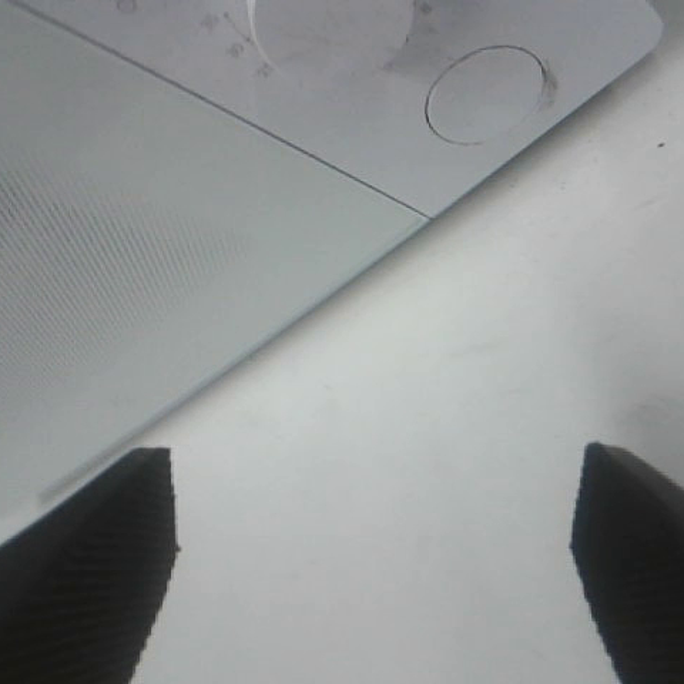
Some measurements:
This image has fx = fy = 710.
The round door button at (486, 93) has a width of 4 cm.
